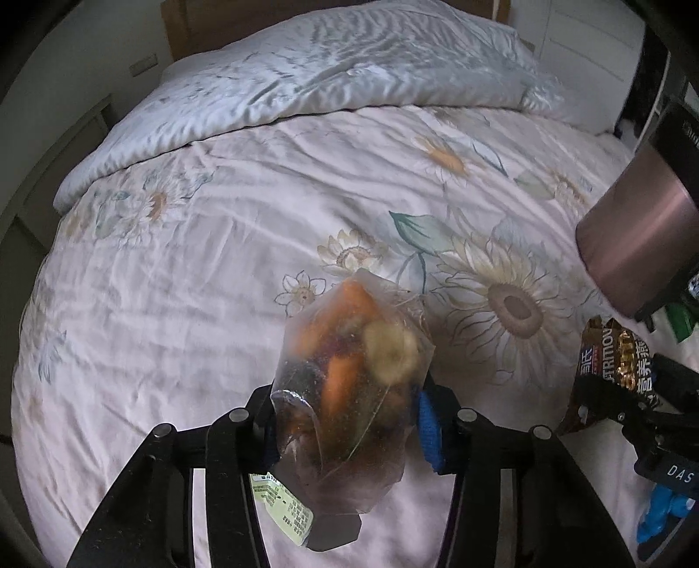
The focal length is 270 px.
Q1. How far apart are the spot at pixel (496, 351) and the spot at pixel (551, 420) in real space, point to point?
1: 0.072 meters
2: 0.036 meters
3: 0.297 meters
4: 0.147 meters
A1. 1: 0.072 meters

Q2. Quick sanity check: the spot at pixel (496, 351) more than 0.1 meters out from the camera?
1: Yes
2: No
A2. 1: Yes

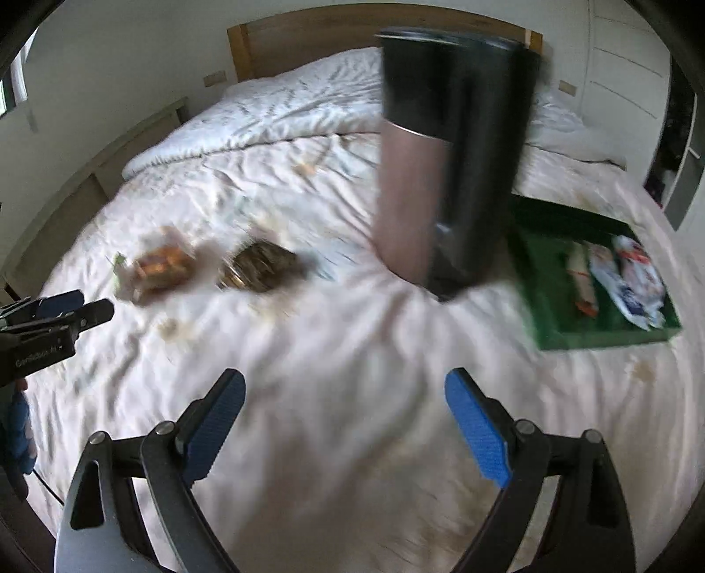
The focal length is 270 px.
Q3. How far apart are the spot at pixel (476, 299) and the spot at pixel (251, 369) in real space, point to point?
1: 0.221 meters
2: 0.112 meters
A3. 1: 0.221 meters

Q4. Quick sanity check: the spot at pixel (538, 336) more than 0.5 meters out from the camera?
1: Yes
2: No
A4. 2: No

